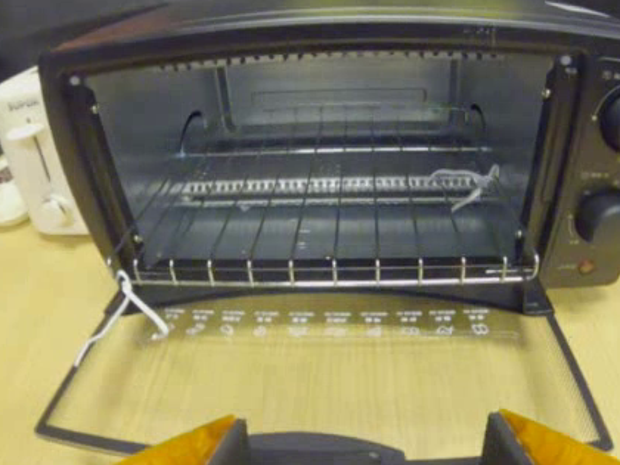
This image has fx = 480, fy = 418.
Q1. Give the depth of the white appliance at column 31, row 151 relative to the camera. Use a full sentence.
A1. The estimated depth of the white appliance at column 31, row 151 from the camera is 31.2 centimetres.

Q2. How far away does pixel column 493, row 362 sit from the point where this was shot? Use a full sentence.
A2. From the viewpoint of this photo, pixel column 493, row 362 is 24.0 centimetres away.

Q3. Where along the depth axis is pixel column 30, row 140, counting from the camera? Use a full sentence.
A3. In this image, the depth of pixel column 30, row 140 is roughly 30.4 centimetres.

Q4. What's the camera depth reading for pixel column 89, row 340? Use a full sentence.
A4. Pixel column 89, row 340 is at a depth of 27.3 centimetres.

Q5. Compare the depth of pixel column 350, row 273 and pixel column 579, row 45; which is closer to the camera? Use a full sentence.
A5. The nearer to the camera, of pixel column 350, row 273 and pixel column 579, row 45, is pixel column 579, row 45.

Q6. depth of pixel column 81, row 182
Use a full sentence.
A6. From the viewpoint of this photo, pixel column 81, row 182 is 23.2 centimetres away.

Q7. Along the viewing direction, how far away is pixel column 248, row 343? Use a full sentence.
A7. The image puts pixel column 248, row 343 at a depth of 27.2 centimetres.

Q8. Now find how far the white appliance at column 31, row 151 is from pixel column 579, row 45. Use a full sentence.
A8. The Euclidean distance from pixel column 579, row 45 to the white appliance at column 31, row 151 measures 34.9 centimetres.

